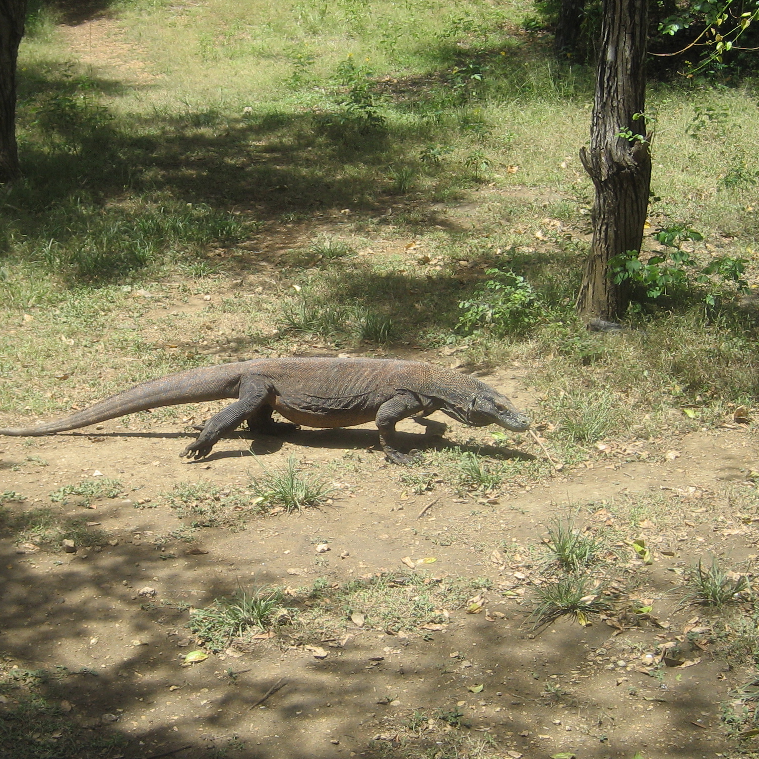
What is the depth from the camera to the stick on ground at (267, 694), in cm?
349.0
